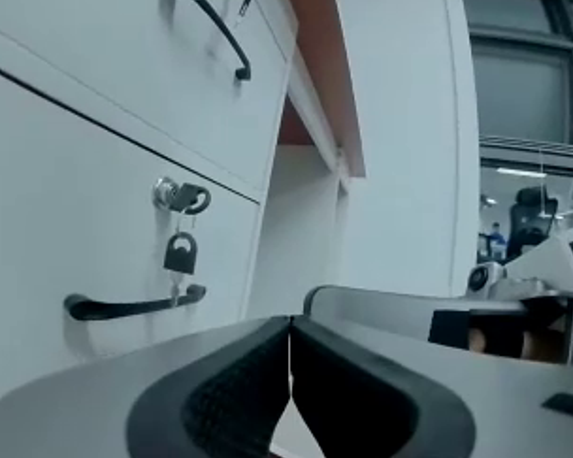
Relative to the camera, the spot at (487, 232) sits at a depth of 1.34 meters.
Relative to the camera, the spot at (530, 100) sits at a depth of 1.33 meters.
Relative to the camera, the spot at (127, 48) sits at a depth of 0.12 meters.
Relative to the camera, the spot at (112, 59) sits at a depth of 0.11 meters.
